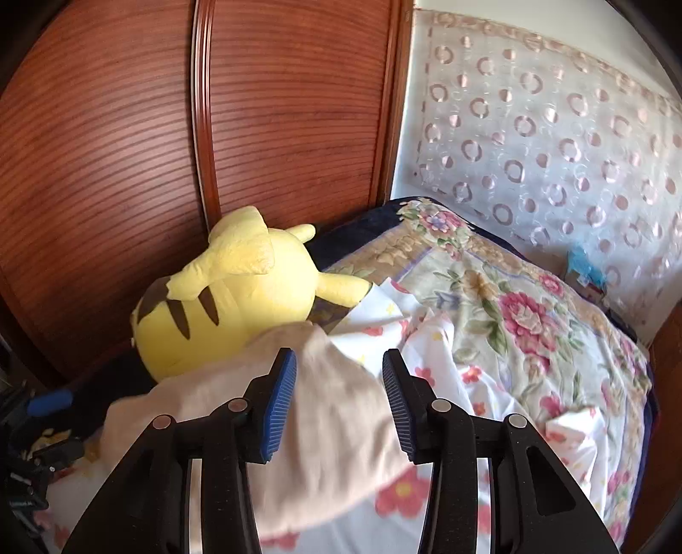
From this vantage point, how far off is the spot at (472, 124), in centimetres?
87.6 centimetres
From this vantage point, how far off is the spot at (226, 85), in centimetres?
45.7 centimetres
From this vantage point, how far off is the spot at (462, 197), in centimetres?
110.4 centimetres
From this vantage point, how far off is the spot at (503, 330), in centimetres?
44.5 centimetres
From this vantage point, how far off is the spot at (200, 92), in centimetres?
40.3 centimetres
From this vantage point, how far off is the spot at (333, 71), in centimetres?
62.5 centimetres
Next, the distance between the spot at (333, 71) and the spot at (503, 330). Answer in centimetres.
87.3 centimetres
